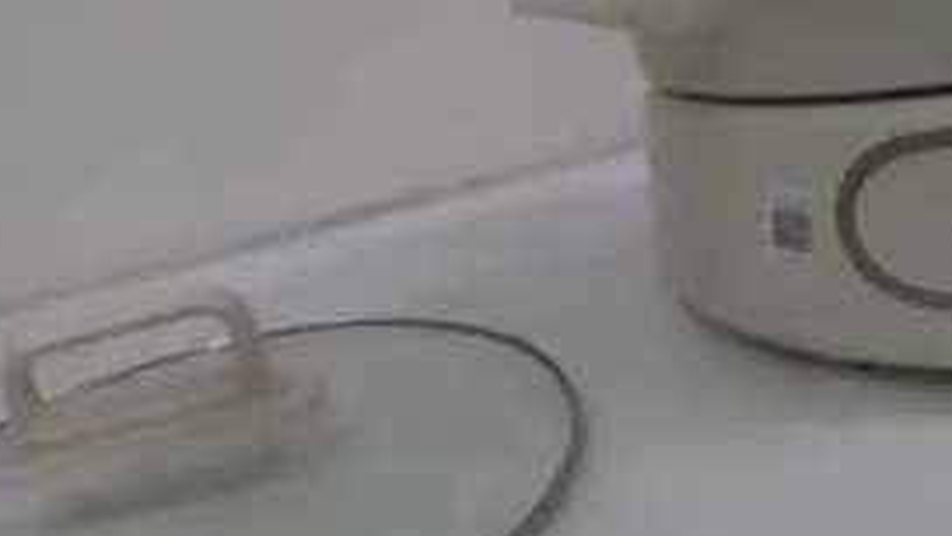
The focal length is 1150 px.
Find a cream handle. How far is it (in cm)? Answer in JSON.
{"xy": [246, 380], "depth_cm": 41.0}
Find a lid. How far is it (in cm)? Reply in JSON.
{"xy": [330, 464], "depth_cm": 40.0}
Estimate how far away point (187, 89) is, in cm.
71.4
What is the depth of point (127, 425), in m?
0.41
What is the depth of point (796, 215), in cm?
34.3
